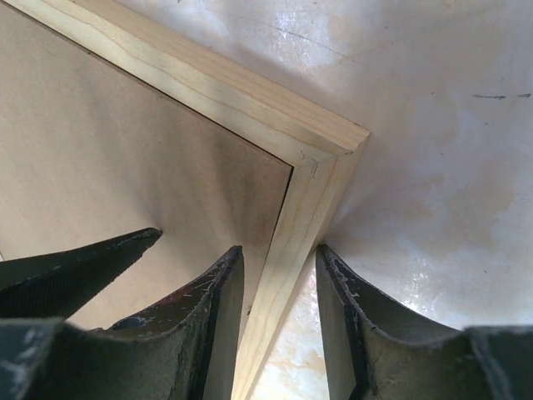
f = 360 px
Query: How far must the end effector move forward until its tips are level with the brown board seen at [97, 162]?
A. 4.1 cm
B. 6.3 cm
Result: B. 6.3 cm
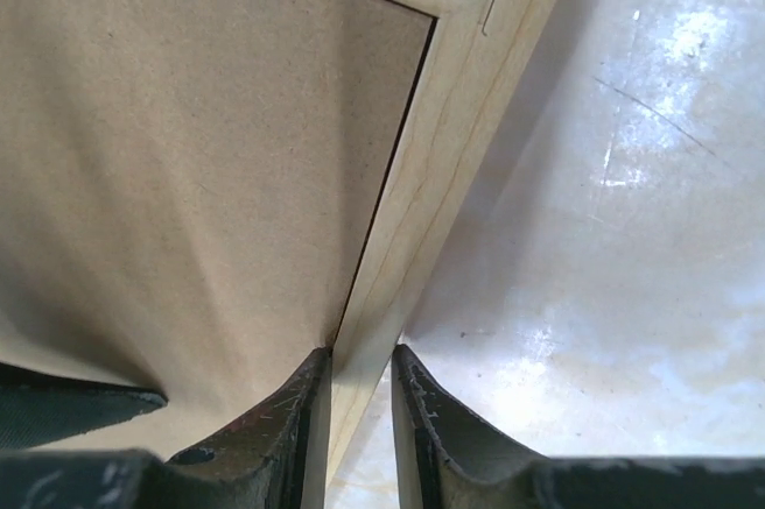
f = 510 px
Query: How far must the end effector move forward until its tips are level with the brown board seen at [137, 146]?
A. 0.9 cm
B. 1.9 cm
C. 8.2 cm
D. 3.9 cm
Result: B. 1.9 cm
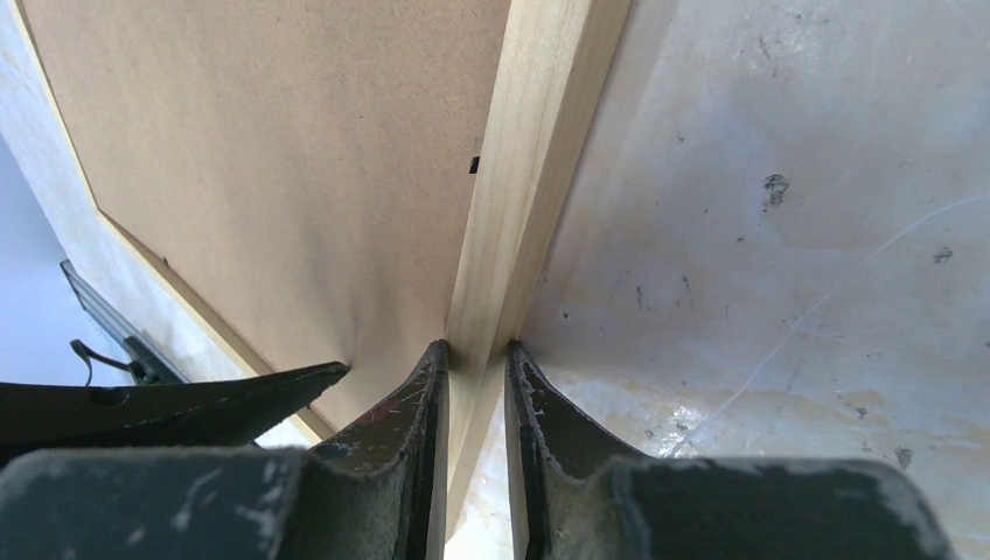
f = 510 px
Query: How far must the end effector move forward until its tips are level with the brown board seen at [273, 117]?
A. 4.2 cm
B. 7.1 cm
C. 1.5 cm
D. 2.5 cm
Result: B. 7.1 cm
